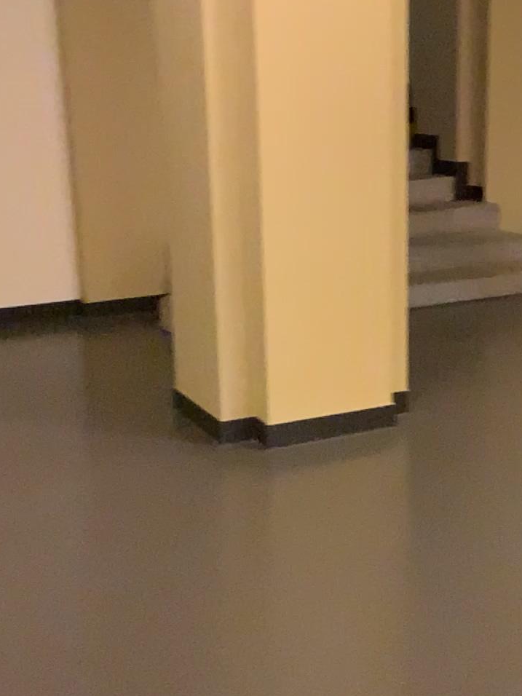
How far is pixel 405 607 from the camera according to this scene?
3.04 meters

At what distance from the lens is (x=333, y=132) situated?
4131mm

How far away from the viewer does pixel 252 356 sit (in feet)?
13.9

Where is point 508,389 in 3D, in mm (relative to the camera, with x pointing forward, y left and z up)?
(4921, -1059, -176)

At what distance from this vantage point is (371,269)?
4339 millimetres

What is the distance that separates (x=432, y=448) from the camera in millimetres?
4245

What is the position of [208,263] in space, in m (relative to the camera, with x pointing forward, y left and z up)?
(4.37, 0.20, 0.32)

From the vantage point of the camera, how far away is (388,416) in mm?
4563

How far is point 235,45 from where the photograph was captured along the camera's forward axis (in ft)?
13.2

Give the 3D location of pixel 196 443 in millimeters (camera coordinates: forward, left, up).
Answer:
(4365, 237, -358)

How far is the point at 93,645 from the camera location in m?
2.90

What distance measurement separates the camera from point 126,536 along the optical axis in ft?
11.7
